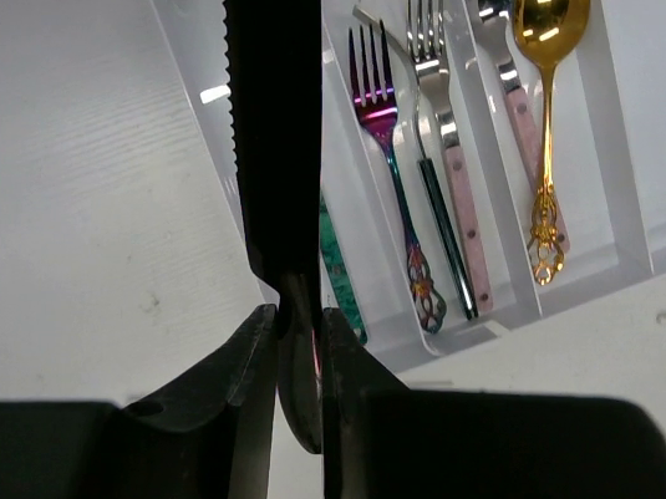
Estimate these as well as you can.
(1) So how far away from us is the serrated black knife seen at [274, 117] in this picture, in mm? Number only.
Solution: 101
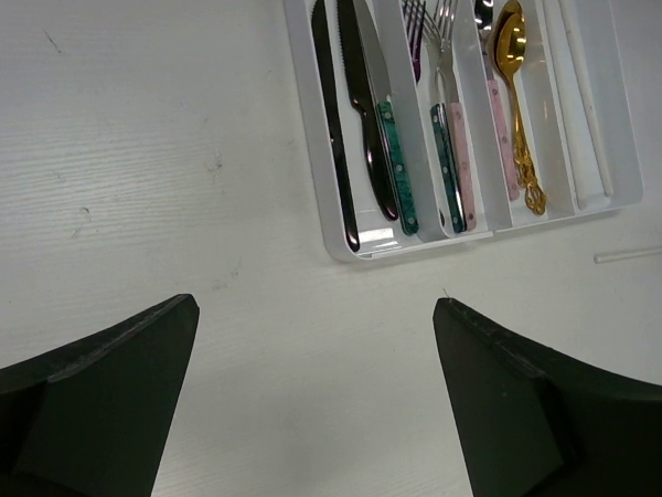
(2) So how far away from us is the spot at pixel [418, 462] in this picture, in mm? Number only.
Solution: 363
